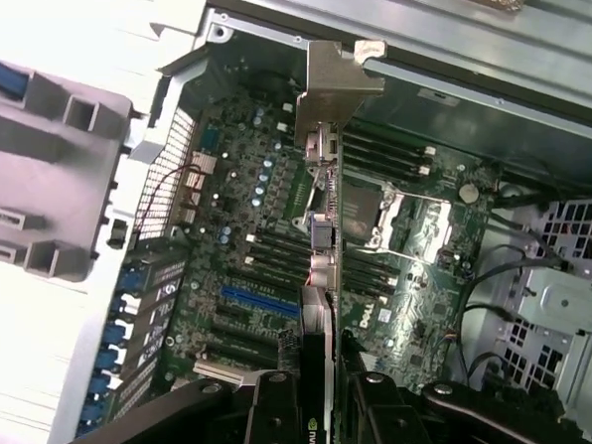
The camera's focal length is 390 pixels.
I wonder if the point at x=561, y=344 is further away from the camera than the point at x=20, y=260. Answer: no
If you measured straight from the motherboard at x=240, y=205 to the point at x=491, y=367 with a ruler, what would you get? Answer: 31.4 cm
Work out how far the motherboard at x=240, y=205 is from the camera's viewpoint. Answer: 40.4 cm
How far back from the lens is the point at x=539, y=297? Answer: 32.0 cm
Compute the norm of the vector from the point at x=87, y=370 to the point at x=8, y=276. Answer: 25.2 cm
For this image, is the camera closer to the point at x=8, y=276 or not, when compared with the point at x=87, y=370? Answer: no
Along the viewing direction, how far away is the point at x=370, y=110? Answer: 36.8 cm
